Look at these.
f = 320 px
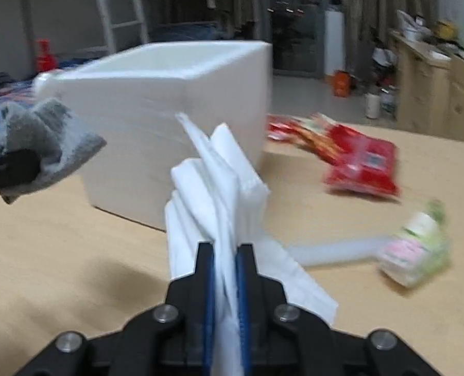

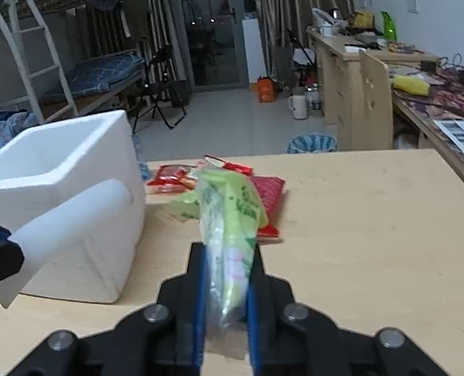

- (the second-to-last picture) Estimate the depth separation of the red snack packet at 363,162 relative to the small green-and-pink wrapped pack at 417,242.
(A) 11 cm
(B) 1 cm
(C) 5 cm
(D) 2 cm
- A
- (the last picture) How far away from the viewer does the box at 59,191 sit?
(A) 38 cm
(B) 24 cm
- B
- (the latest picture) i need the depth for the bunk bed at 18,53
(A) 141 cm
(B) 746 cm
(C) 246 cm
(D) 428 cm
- A
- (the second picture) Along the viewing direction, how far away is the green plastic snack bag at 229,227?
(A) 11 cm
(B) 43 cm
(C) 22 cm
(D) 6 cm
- A
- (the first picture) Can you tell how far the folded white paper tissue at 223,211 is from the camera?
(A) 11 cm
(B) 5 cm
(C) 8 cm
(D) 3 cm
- A
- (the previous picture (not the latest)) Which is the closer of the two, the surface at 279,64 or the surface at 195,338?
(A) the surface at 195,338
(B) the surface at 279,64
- A
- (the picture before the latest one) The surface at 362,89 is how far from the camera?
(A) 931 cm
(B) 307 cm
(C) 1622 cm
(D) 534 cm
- B
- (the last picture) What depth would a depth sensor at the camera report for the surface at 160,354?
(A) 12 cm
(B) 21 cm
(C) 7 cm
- C
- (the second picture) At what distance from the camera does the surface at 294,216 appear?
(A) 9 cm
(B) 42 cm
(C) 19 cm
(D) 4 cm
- B
